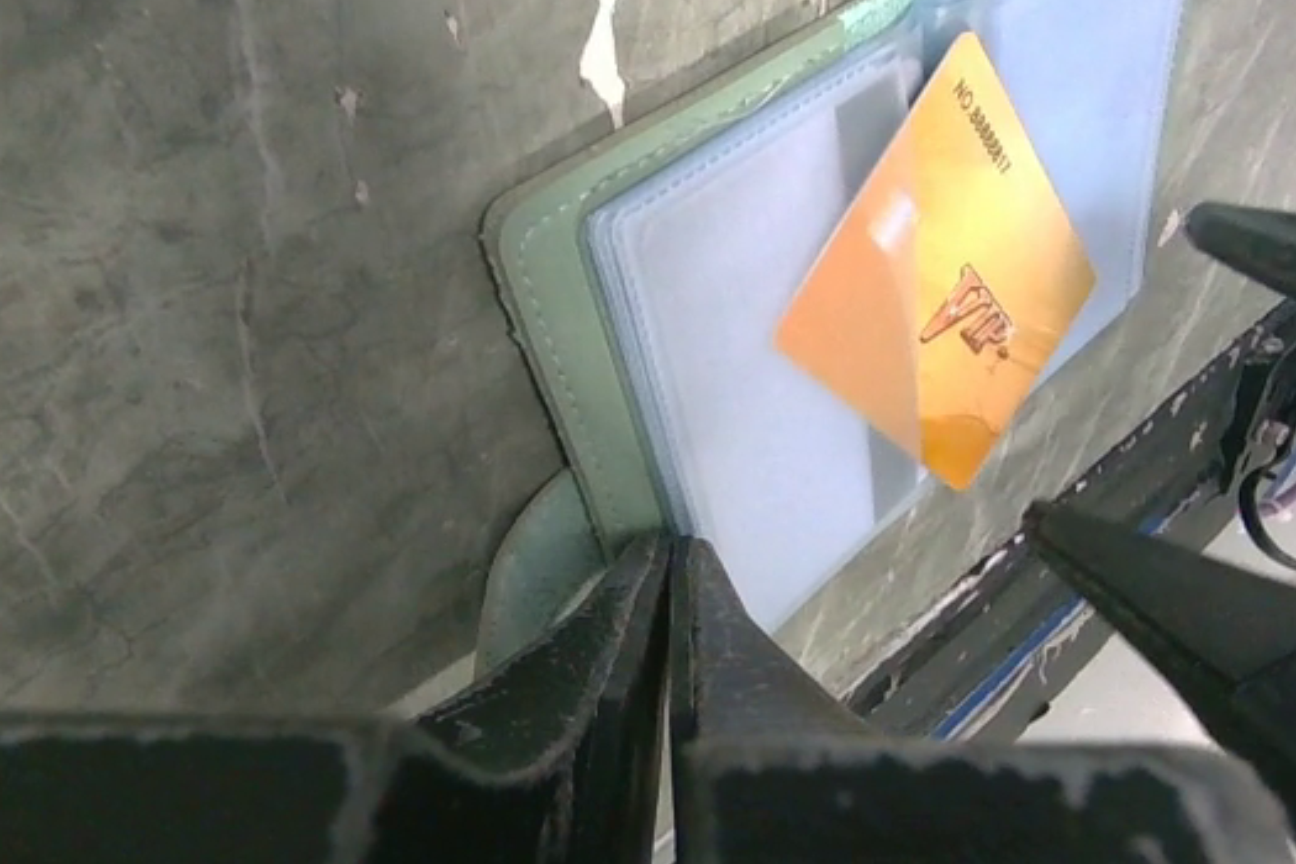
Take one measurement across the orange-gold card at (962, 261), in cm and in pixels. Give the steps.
Physical size ≈ 5.4 cm
Edges: (865, 416), (1033, 149)
Size in pixels = √((1033 - 865)² + (416 - 149)²) = 315 px
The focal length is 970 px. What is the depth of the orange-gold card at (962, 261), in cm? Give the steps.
Distance from the camera = focal length × physical size / size in pixels = 970 × 5.4 / 315 = 16.6 cm
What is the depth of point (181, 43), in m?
0.08
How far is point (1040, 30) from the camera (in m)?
0.15
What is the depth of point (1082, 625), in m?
0.34
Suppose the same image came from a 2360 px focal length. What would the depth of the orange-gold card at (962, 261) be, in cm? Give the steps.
Distance from the camera = focal length × physical size / size in pixels = 2360 × 5.4 / 315 = 40.5 cm
